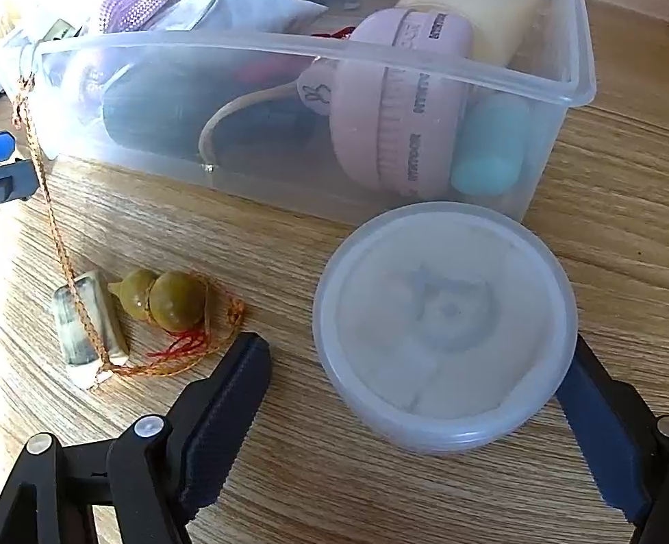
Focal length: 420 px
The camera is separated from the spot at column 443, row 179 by 4.3 inches.
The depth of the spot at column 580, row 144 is 6.1 inches.
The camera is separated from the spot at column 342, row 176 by 5.0 inches.
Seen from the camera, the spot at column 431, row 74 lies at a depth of 3.1 inches.
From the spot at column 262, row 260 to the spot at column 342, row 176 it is 1.7 inches.
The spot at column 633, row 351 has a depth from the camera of 4.3 inches.
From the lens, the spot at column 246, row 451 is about 4.5 inches away.
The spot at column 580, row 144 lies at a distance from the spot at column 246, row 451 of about 6.9 inches.
